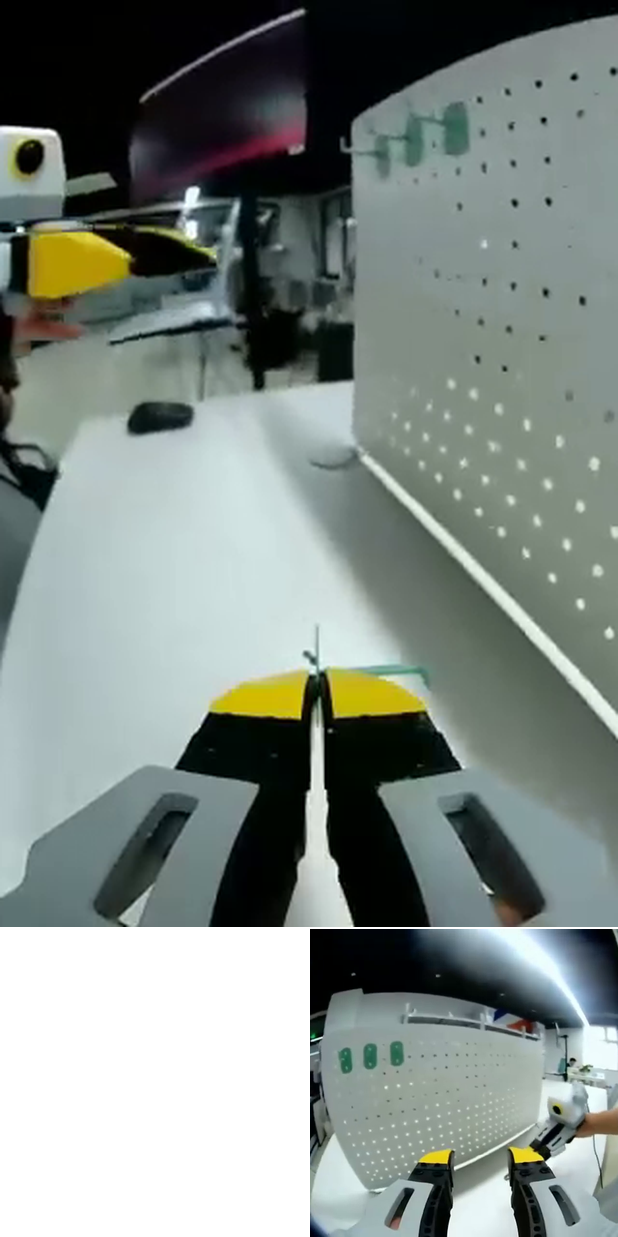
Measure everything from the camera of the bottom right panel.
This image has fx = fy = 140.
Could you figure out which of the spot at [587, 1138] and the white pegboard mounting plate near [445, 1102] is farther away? the spot at [587, 1138]
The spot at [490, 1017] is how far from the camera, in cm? 276.0 cm
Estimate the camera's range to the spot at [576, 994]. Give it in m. 1.894 m
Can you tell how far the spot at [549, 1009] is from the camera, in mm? 3029 mm
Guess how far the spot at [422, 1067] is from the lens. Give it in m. 0.259 m
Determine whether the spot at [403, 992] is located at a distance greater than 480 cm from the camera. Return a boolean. false
